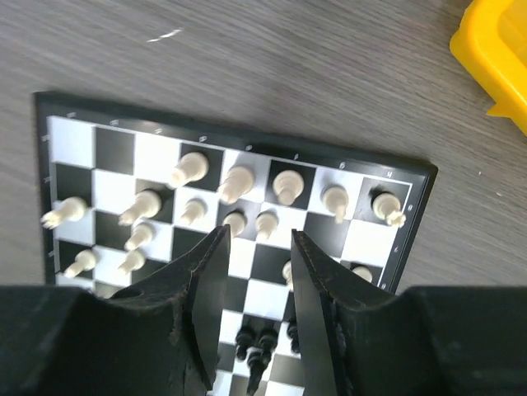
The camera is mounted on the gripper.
Estimate the white pawn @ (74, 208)'s position minus the fingertip point, component-wise along the camera axes x right, y down, z forward, in centimetres.
=> (-13.6, -1.0, 8.5)
